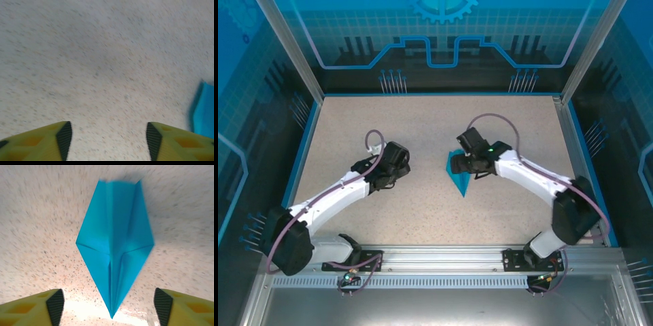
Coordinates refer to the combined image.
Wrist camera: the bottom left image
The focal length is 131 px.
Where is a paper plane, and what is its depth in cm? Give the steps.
Position in the image: (115, 245)
Endpoints: (97, 289), (137, 182)
Size in pixels = √((137 - 97)² + (289 - 182)²) = 114 px
Real size ≈ 16.9 cm
Depth = focal length · real size / size in pixels = 131 · 16.9 / 114 = 19.4 cm
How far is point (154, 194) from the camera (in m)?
0.191
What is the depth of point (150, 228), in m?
0.192
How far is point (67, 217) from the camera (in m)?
0.212
